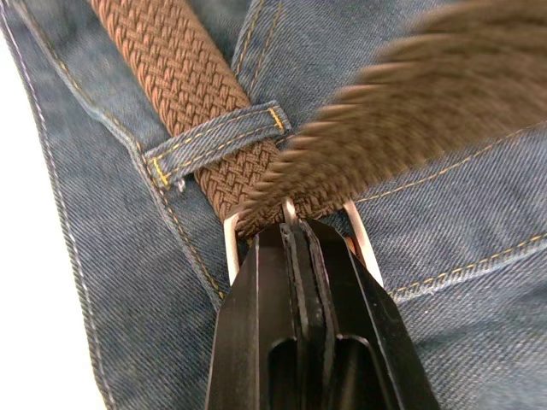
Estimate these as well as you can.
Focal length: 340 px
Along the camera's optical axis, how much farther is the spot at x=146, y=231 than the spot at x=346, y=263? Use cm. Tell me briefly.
Just about 3.1 cm.
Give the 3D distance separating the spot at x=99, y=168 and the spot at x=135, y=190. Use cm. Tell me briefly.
About 1.5 cm.
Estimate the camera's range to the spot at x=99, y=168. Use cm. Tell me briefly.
About 10.8 cm from the camera.
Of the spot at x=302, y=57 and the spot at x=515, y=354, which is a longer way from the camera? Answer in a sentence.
The spot at x=302, y=57 is more distant.
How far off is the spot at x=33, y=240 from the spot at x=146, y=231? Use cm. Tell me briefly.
~3.3 cm
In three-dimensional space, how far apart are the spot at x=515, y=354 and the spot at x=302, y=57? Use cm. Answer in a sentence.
It's about 10.9 cm.
